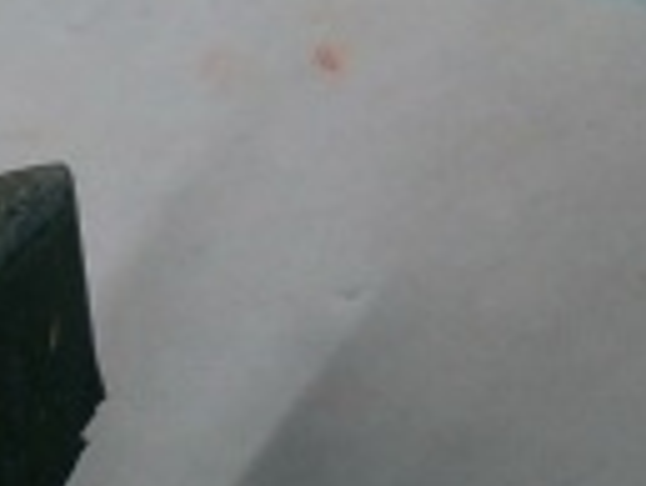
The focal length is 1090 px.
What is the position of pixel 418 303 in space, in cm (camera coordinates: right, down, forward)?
(1.0, 0.7, 11.7)

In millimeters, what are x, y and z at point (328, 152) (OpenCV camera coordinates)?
(1, -10, 127)

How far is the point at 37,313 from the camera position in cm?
9.7

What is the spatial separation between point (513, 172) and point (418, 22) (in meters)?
0.023

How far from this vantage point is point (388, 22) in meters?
0.131

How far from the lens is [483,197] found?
0.119 metres

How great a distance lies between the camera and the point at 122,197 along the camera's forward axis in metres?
0.134

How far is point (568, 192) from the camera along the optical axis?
11.6 centimetres

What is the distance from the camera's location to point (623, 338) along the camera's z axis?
108 millimetres

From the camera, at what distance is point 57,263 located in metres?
0.102

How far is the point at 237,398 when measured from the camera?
0.391ft

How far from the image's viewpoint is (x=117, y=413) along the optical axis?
0.123m

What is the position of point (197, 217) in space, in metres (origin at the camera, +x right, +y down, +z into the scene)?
(-0.014, -0.003, 0.129)
